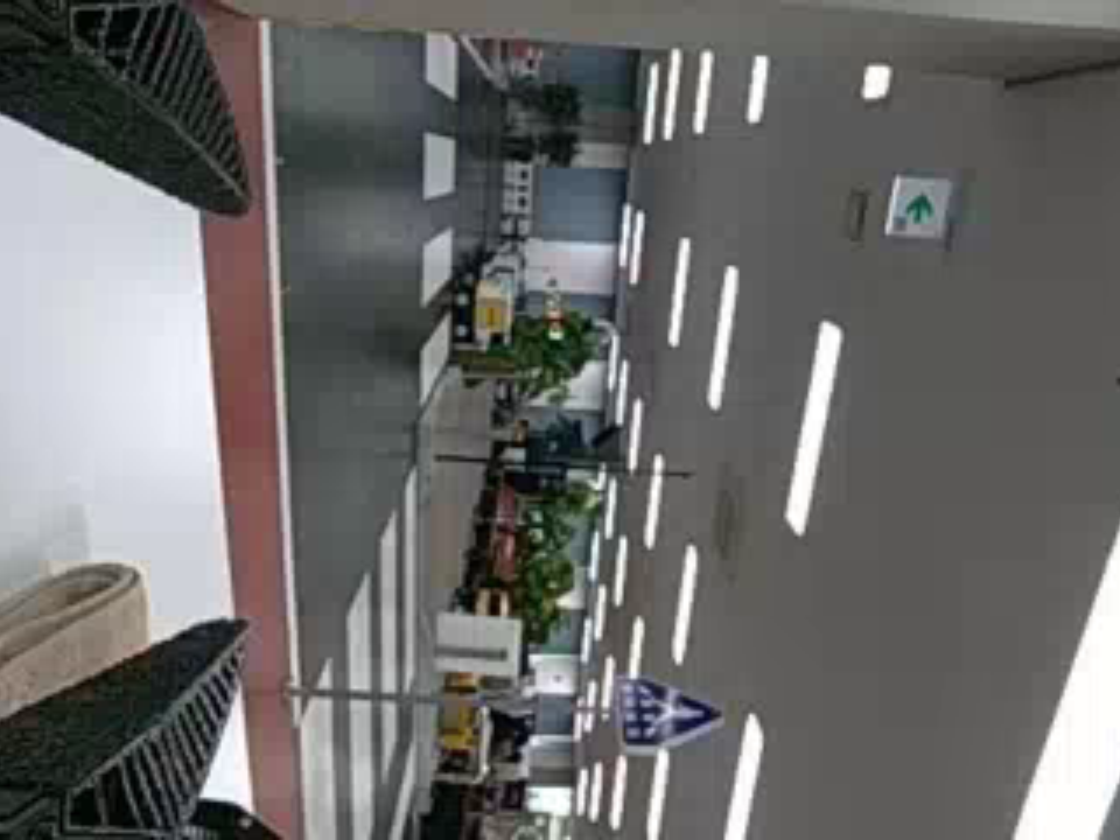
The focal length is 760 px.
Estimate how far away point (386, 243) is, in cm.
521.5
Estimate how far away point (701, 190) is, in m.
8.067
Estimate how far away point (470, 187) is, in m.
9.347
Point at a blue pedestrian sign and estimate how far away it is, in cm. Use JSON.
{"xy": [666, 719], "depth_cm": 346.5}
